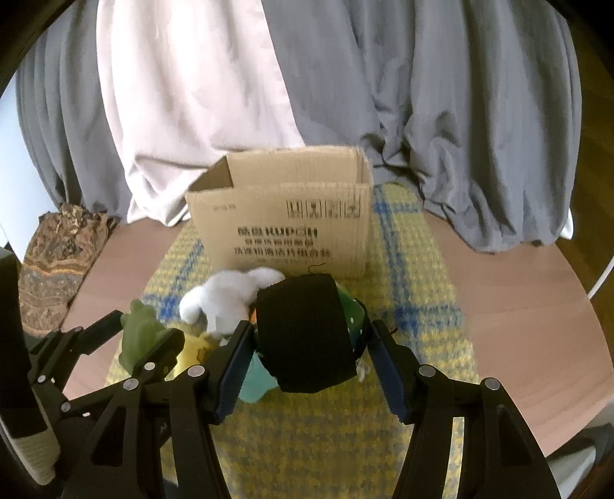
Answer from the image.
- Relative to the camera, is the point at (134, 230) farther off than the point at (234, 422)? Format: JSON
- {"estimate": true}
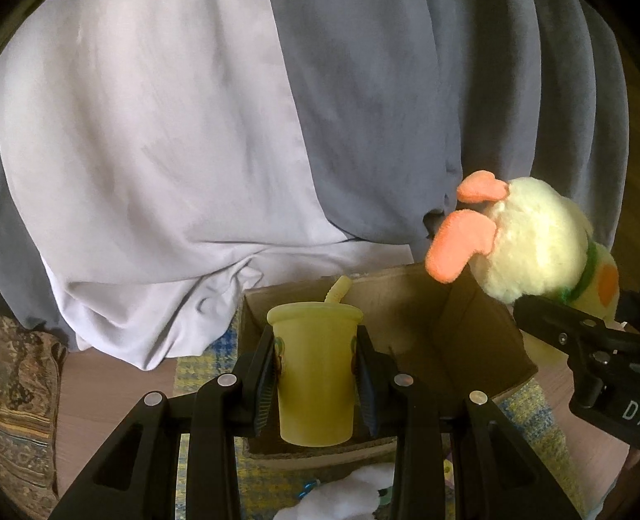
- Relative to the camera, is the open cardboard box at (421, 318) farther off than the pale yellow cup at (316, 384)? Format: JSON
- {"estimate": true}
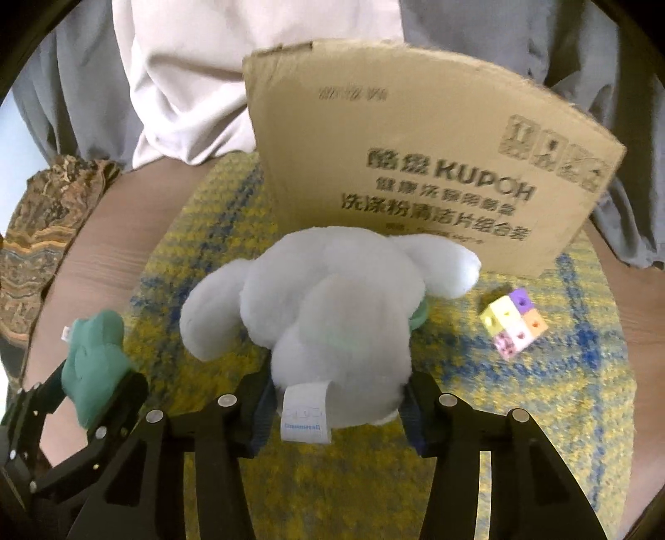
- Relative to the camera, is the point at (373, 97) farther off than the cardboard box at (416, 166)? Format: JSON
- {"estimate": false}
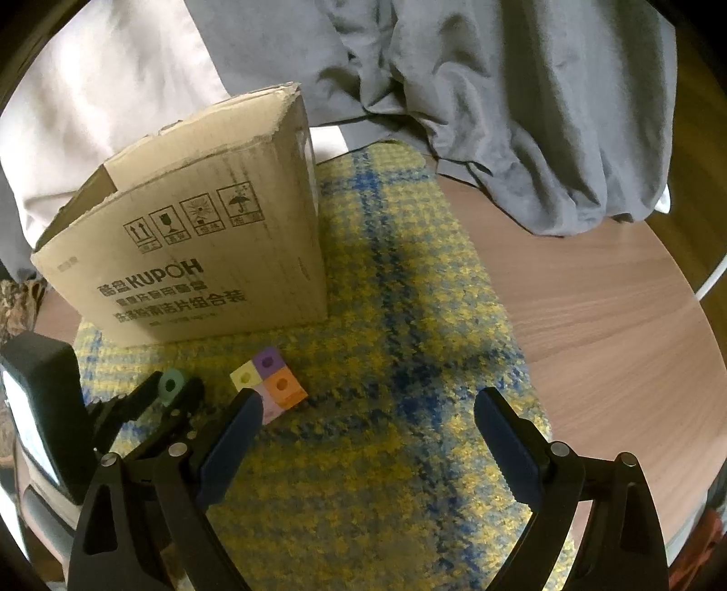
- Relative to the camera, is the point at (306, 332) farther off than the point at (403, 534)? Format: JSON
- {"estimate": true}
